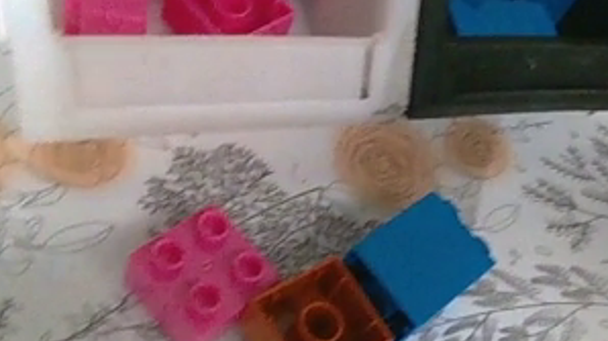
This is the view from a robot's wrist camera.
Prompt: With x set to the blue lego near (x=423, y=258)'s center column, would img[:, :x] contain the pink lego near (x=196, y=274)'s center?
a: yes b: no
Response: a: yes

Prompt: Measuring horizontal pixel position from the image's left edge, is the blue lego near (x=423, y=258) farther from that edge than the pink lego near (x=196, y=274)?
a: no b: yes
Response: b: yes

